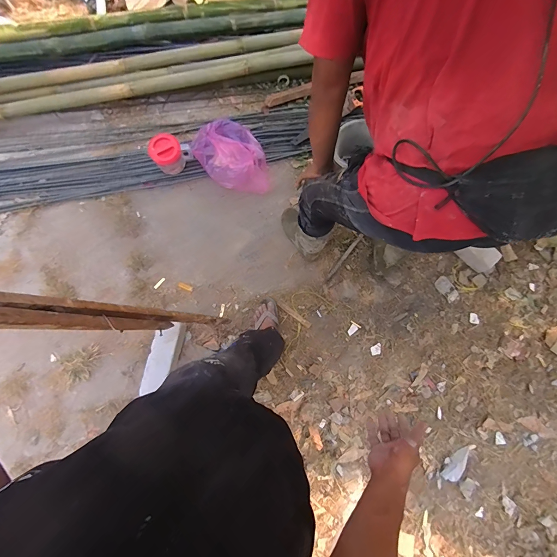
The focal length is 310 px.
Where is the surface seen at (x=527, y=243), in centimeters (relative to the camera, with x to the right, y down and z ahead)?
(124.1, -17.3, 155.1)

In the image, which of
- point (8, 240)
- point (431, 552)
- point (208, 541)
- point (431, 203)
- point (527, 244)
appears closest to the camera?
point (208, 541)

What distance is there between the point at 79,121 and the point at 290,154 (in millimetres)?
1027

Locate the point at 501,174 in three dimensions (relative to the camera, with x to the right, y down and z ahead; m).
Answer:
(0.360, -0.168, 0.502)

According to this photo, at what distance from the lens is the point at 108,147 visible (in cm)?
148.9

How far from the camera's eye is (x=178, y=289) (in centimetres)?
137.5

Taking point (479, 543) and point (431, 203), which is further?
point (479, 543)

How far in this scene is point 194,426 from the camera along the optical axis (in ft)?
1.714

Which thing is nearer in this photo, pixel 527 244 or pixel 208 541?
pixel 208 541

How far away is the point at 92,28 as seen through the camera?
1437mm

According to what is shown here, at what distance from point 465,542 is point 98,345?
5.507 ft

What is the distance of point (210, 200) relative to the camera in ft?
4.808

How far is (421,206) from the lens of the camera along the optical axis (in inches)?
22.08

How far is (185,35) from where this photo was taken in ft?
4.971

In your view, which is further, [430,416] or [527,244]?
[527,244]

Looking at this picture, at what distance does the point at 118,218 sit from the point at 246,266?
63.0cm

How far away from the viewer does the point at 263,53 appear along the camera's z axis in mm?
1520

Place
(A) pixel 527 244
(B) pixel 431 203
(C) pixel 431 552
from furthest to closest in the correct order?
(A) pixel 527 244, (C) pixel 431 552, (B) pixel 431 203

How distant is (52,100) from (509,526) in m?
2.699

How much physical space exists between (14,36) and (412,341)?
226.9 cm

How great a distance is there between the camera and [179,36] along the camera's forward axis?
151.7 centimetres

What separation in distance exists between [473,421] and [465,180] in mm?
1262

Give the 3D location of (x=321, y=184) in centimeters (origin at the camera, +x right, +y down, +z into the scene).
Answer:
(12.0, -26.1, 86.4)
